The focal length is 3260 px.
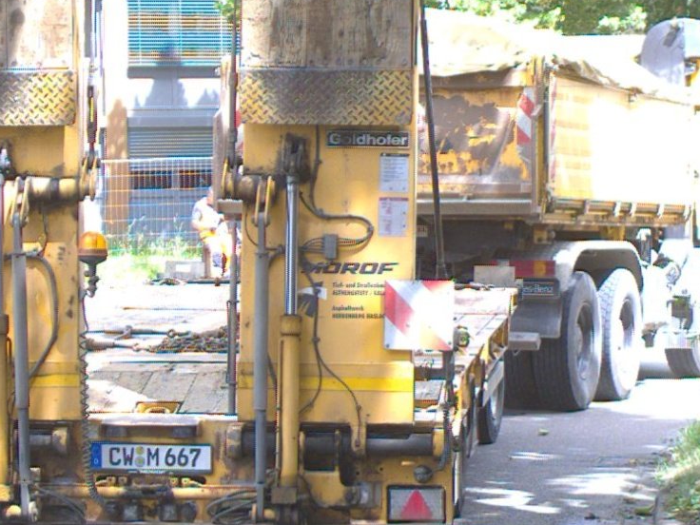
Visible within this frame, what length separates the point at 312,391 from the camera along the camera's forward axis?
42.8 ft

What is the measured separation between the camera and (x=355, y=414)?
13.1 m

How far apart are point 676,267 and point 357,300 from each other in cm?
1595

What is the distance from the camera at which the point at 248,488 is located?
13.3 meters

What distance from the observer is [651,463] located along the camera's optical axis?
2065cm

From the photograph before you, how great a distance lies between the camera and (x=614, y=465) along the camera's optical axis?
2056cm

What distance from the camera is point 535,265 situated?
80.3 ft

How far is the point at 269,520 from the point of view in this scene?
13317mm

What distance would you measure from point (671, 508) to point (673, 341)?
441 inches

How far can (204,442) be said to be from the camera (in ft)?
43.6

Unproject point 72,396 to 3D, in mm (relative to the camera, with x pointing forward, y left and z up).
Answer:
(13250, 1131, -543)

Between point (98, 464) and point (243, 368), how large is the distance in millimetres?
1866

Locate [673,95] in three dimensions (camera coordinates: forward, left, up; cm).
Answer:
(2674, -264, 135)

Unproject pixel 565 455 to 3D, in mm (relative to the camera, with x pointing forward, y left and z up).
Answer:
(21377, -1409, -1251)

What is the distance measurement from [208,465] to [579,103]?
36.2 feet

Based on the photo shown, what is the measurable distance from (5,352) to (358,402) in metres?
1.44

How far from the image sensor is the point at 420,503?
43.6 ft

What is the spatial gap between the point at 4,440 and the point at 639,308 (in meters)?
13.4
